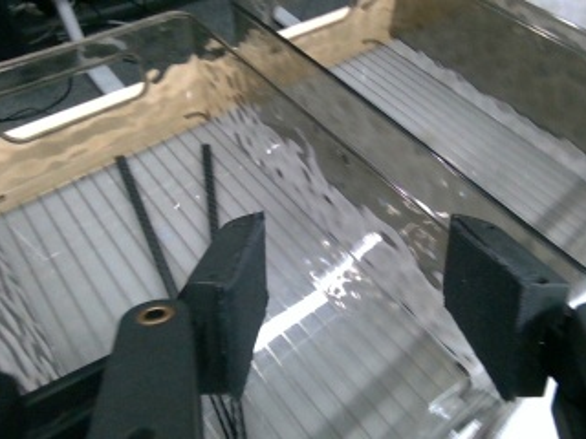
| greater camera distance (the point at (533, 149), the black chopsticks near (147, 229)) | the point at (533, 149) |
| depth to the point at (171, 165) | 267 millimeters |
| lens-to-point at (134, 401) distance | 53 millimeters |
| depth order the point at (299, 406) vs the point at (552, 205) - farther | the point at (552, 205) |
| depth to the point at (273, 128) | 225 millimeters |
| the point at (44, 74) distance from viewpoint | 220 millimeters |
| estimated 3D distance, the point at (299, 406) to the black chopsticks near (147, 229) | 130 millimeters |
